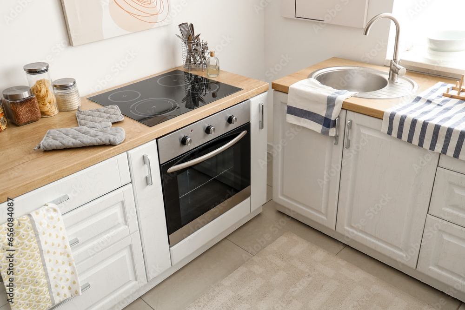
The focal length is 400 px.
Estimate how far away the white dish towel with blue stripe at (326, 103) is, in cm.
196.6
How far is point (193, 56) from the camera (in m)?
2.289
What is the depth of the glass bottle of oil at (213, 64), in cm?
219.9
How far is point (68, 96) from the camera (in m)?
1.822
